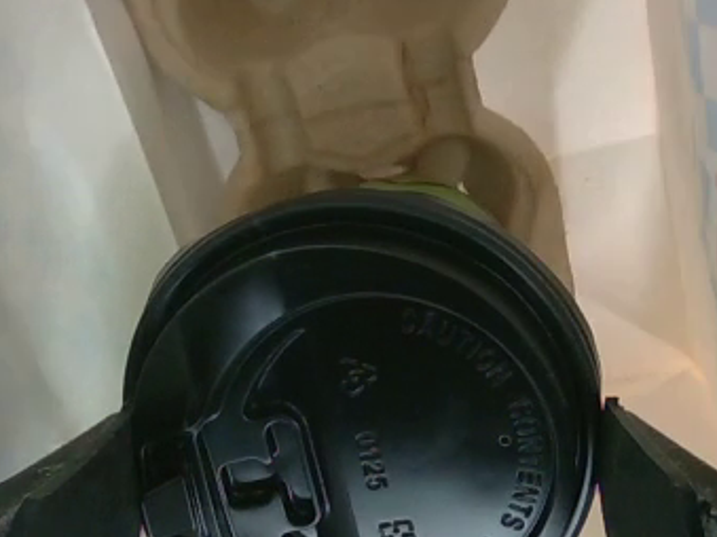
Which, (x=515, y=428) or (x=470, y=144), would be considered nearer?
(x=515, y=428)

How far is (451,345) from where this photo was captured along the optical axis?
134 mm

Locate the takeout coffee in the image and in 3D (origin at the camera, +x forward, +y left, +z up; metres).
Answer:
[358,442], at (0.138, 0.000, -0.029)

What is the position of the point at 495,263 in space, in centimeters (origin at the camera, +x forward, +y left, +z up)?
(13.6, -2.3, 0.1)

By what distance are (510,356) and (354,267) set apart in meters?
0.029

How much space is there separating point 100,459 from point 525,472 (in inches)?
2.61

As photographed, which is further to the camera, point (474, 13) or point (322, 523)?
point (474, 13)

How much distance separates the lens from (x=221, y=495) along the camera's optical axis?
141 millimetres

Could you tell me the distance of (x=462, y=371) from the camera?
13.4cm

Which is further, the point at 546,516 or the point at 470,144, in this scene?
the point at 470,144

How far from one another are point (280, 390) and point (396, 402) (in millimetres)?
19

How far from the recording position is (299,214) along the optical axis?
138 millimetres

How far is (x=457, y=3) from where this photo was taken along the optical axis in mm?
247

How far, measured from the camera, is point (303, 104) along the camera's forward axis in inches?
10.05

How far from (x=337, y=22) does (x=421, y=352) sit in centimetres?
14.4

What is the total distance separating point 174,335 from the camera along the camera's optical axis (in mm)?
138

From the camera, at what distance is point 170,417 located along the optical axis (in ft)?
0.461

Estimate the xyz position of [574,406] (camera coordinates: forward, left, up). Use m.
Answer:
(0.135, -0.036, -0.023)
